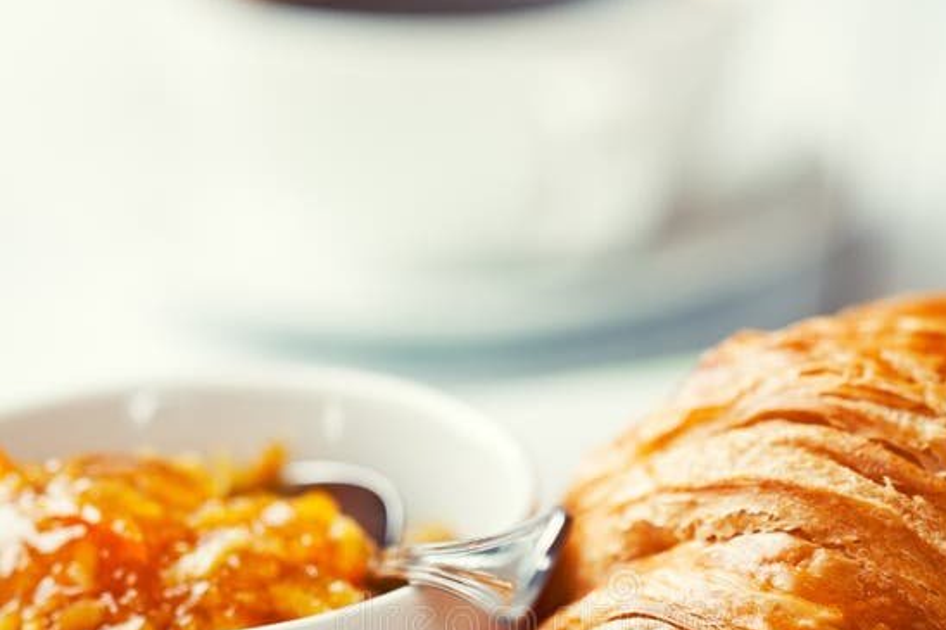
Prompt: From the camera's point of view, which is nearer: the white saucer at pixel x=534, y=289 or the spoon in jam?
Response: the spoon in jam

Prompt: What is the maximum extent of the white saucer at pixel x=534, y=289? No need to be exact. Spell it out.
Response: one hundred forty-nine millimetres

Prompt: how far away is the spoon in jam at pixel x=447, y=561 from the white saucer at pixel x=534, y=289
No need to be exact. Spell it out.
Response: two hundred twenty-eight millimetres

